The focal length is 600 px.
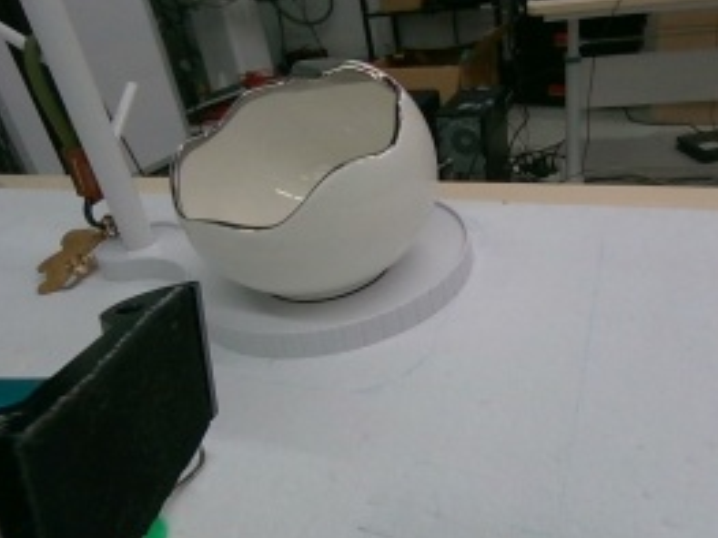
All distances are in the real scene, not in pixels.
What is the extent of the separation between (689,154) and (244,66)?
6.602 ft

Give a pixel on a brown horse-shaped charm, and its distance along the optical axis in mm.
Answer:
(64, 263), 419 mm

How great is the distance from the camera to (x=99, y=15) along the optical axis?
203.0cm

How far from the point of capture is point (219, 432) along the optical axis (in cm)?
25.9

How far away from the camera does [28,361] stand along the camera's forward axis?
1.108ft

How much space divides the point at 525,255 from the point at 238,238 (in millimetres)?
168

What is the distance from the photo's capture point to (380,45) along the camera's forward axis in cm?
320.2

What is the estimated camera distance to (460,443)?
226 mm

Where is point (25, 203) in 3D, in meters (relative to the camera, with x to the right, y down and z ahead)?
(-0.304, -0.060, 0.584)

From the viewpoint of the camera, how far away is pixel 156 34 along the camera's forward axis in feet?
7.34

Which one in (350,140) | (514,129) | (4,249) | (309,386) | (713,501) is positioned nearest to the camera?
(713,501)

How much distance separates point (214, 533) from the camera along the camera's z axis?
0.21m

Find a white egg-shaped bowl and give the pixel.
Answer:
[304, 187]

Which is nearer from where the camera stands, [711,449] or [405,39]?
[711,449]

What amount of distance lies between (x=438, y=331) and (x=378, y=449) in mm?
79

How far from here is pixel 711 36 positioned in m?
2.02

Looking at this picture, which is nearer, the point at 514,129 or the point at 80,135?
the point at 80,135

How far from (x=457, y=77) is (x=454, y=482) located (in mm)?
2410

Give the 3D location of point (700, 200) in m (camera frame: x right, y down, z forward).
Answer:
(0.233, -0.047, 0.382)
